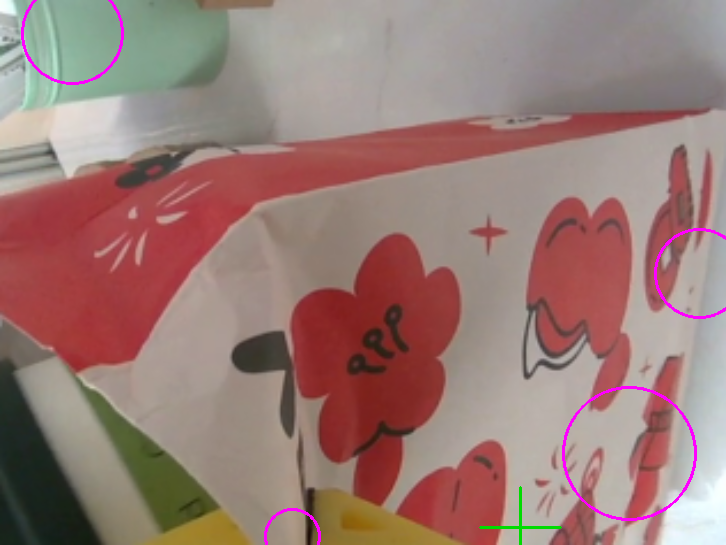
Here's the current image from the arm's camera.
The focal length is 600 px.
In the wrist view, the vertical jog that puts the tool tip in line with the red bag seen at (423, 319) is two centimetres up.
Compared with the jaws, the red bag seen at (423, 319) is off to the right.
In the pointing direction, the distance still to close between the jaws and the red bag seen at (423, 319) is three centimetres.
